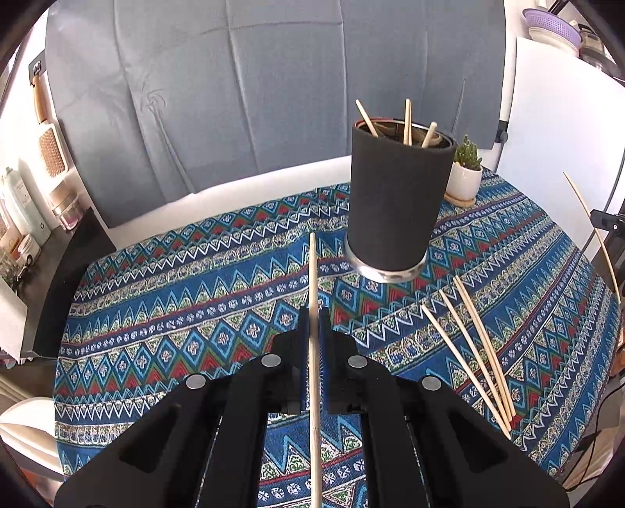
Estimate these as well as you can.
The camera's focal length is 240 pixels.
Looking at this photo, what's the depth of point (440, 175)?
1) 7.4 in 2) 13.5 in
1) 7.4 in

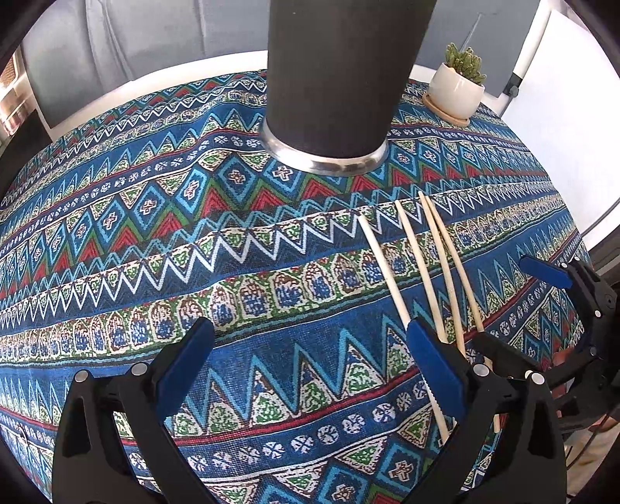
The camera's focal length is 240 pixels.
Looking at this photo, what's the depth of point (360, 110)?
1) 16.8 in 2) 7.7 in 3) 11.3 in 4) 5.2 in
4) 5.2 in

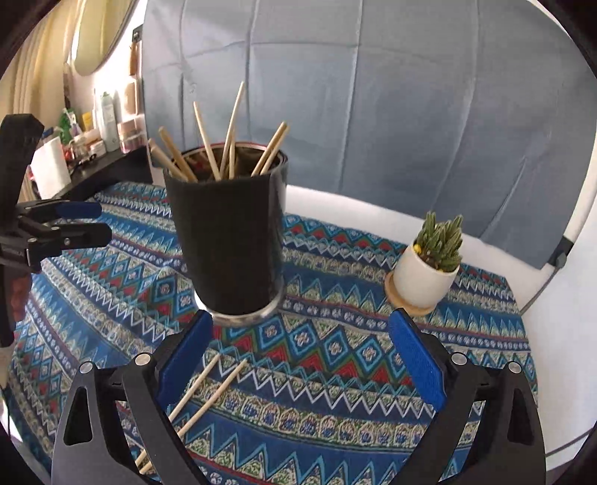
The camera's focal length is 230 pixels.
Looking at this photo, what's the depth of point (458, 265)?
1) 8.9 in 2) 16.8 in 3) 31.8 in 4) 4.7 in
1) 8.9 in

